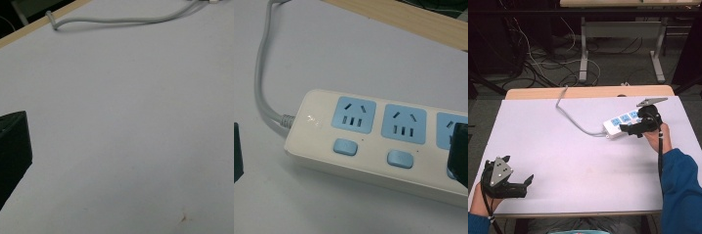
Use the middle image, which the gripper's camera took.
Tell me the distance between the power strip at [382, 141] and the blue switch at [345, 145]. Give it in centimeters.
Answer:
around 3.0 cm
In the real world, how wide is the blue switch at [345, 145] (centimeters)?
Answer:
around 1.2 cm
What's the real length of the blue switch at [345, 145], longest dimension (centimeters)?
Answer:
around 1.9 cm
please estimate depth for the blue switch at [345, 145]
Give it in centimeters.
Answer:
around 16.7 cm
Find the depth of the power strip at [382, 141]. Give it in centimeters.
Answer:
around 16.8 cm
